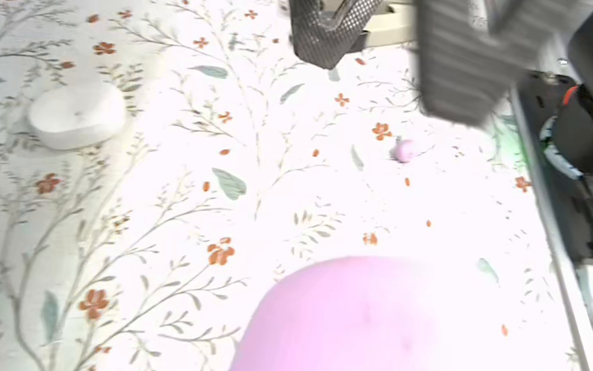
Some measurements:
How far back from the lens is the spot at pixel (561, 151)?
a. 121.5 cm
b. 68.4 cm
c. 38.5 cm
d. 216.0 cm
c. 38.5 cm

What depth would a depth sensor at the camera report for the spot at pixel (359, 185)?
a. 17.7 cm
b. 175.0 cm
c. 38.0 cm
d. 81.5 cm
c. 38.0 cm

How far is the spot at pixel (458, 266) from where the picture was taken?
a. 136.8 cm
b. 35.3 cm
c. 55.4 cm
d. 87.1 cm
b. 35.3 cm

How much is the distance from the spot at pixel (359, 185) to the spot at pixel (452, 29)?
a. 62.0 cm
b. 119.6 cm
c. 16.6 cm
d. 32.1 cm
d. 32.1 cm

Calculate the distance from the spot at pixel (140, 90) to the spot at pixel (185, 350).
a. 37.1 cm
b. 20.0 cm
b. 20.0 cm

Could you estimate how far the spot at pixel (452, 29) is from the camera?
a. 4.0 cm
b. 9.2 cm
c. 6.1 cm
c. 6.1 cm

Please determine how far apart the spot at pixel (458, 266) and the spot at pixel (561, 151) are.
a. 14.1 cm
b. 8.4 cm
a. 14.1 cm

distance camera the spot at pixel (185, 350)
a. 49.5 cm
b. 31.1 cm
c. 19.6 cm
b. 31.1 cm

